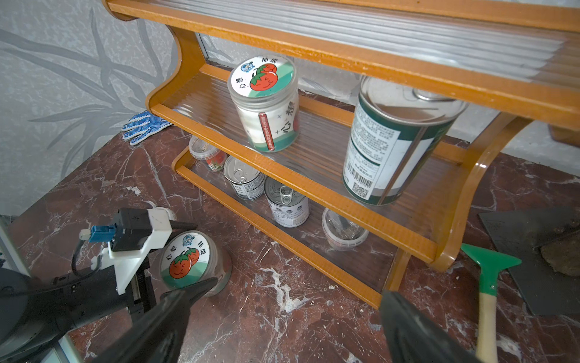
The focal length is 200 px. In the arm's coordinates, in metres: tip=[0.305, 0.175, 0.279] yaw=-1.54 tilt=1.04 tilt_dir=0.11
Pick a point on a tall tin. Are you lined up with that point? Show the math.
Tall tin: at (392, 138)
Going straight down, the gripper lands at: (307, 316)
Gap right in the image ≈ 0.078 m
Gap up in the image ≈ 0.100 m
Image right, in the arm's axes = (cos(yaw), sin(yaw)) = (cos(-1.54), sin(-1.54)) = (0.031, -1.000)
Image up, in the arm's axes = (-sin(yaw), cos(yaw)) = (1.000, 0.031)
Move = gap right * image right + gap up * image up = 0.078 * (0.031, -1.000) + 0.100 * (1.000, 0.031) = (0.102, -0.075) m
Target = tip + move = (0.305, 0.175) + (0.102, -0.075) = (0.407, 0.100) m
Length of the move = sqrt(0.102^2 + (-0.075)^2) = 0.127 m
Lined up (within 0.02 m)? 0.127 >= 0.02, so no
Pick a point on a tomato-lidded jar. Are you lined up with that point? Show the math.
Tomato-lidded jar: at (265, 107)
Going straight down, the gripper lands at: (307, 316)
Gap right in the image ≈ -0.029 m
Gap up in the image ≈ 0.182 m
Image right, in the arm's axes = (cos(yaw), sin(yaw)) = (cos(-1.54), sin(-1.54)) = (0.031, -1.000)
Image up, in the arm's axes = (-sin(yaw), cos(yaw)) = (1.000, 0.031)
Move = gap right * image right + gap up * image up = -0.029 * (0.031, -1.000) + 0.182 * (1.000, 0.031) = (0.181, 0.035) m
Target = tip + move = (0.305, 0.175) + (0.181, 0.035) = (0.486, 0.210) m
Length of the move = sqrt(0.181^2 + 0.035^2) = 0.184 m
Lined up (within 0.02 m)? 0.184 >= 0.02, so no
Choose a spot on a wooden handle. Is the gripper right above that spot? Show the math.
Wooden handle: at (487, 324)
Going straight down, the gripper lands at: (307, 316)
Gap right in the image ≈ 0.241 m
Gap up in the image ≈ -0.007 m
Image right, in the arm's axes = (cos(yaw), sin(yaw)) = (cos(-1.54), sin(-1.54)) = (0.031, -1.000)
Image up, in the arm's axes = (-sin(yaw), cos(yaw)) = (1.000, 0.031)
Move = gap right * image right + gap up * image up = 0.241 * (0.031, -1.000) + (-0.007) * (1.000, 0.031) = (0.000, -0.241) m
Target = tip + move = (0.305, 0.175) + (0.000, -0.241) = (0.305, -0.066) m
Length of the move = sqrt(0.000^2 + (-0.241)^2) = 0.241 m
Lined up (within 0.02 m)? 0.241 >= 0.02, so no
